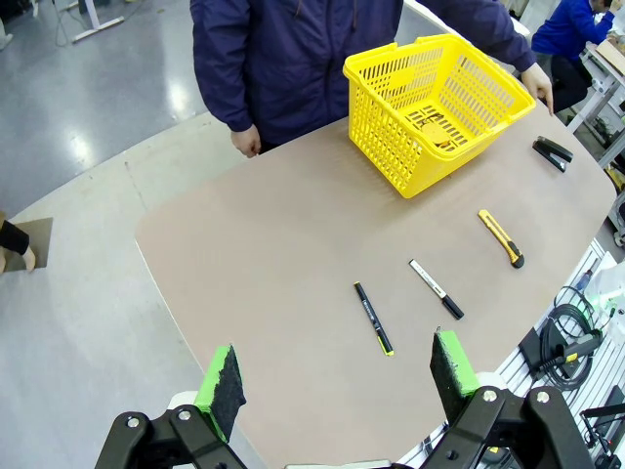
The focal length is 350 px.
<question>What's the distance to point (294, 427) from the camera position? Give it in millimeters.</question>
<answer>481</answer>
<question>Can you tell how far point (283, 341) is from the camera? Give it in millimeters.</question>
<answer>539</answer>
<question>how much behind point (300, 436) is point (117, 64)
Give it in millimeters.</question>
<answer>1577</answer>
